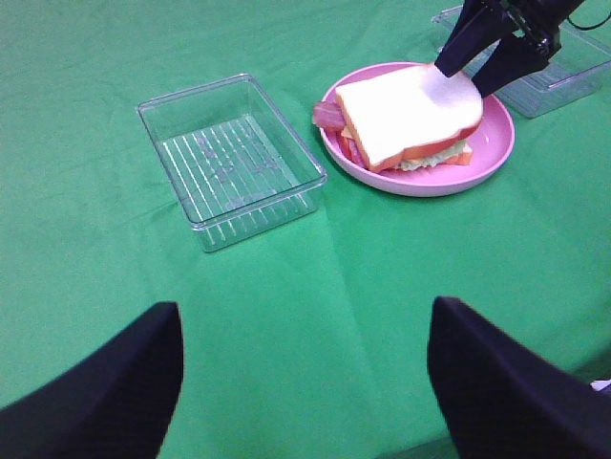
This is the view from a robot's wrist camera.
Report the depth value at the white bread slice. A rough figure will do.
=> 490 millimetres
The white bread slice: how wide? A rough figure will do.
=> 140 millimetres
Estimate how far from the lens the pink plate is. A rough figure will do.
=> 519 millimetres
